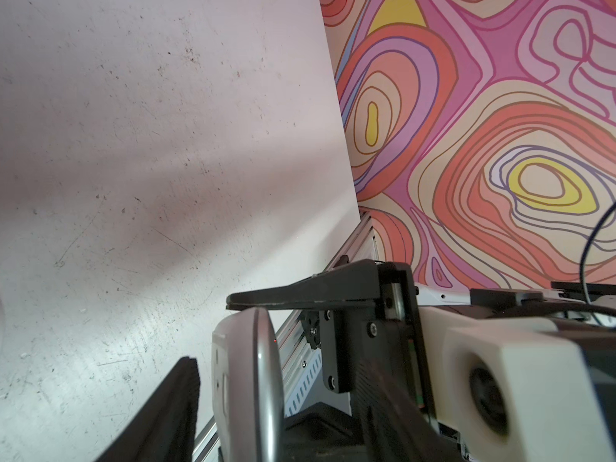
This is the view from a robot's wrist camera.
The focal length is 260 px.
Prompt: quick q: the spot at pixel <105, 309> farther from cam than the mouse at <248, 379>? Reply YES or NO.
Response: YES.

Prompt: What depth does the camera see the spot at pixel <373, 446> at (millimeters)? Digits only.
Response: 81

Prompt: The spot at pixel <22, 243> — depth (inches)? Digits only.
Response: 6.0

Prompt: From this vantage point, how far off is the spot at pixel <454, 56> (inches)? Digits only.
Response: 20.7

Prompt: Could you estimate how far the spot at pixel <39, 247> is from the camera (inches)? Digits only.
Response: 6.2

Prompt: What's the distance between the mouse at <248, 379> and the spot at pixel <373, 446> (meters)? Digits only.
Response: 0.042

